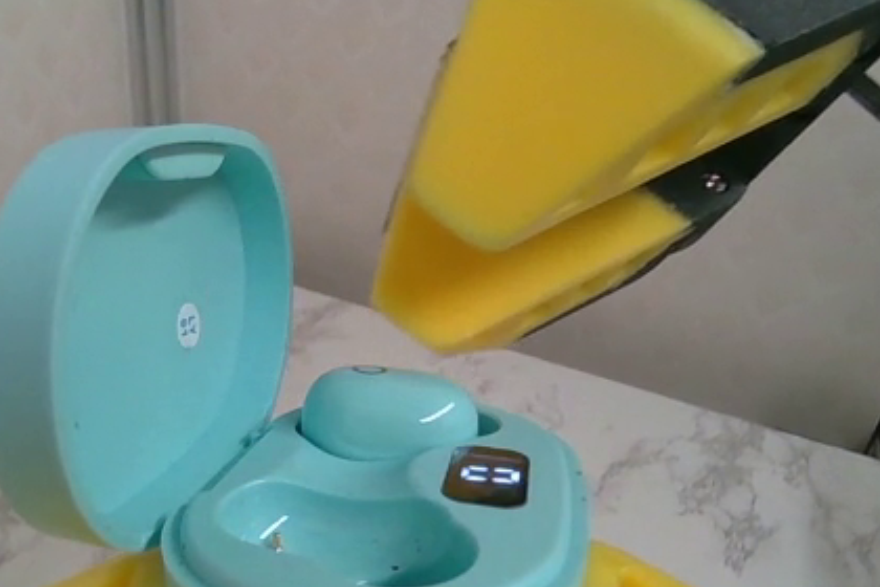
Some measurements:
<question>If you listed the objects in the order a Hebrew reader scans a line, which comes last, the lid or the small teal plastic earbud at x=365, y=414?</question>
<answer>the lid</answer>
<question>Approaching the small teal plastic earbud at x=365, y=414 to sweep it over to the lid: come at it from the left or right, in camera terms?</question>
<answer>right</answer>
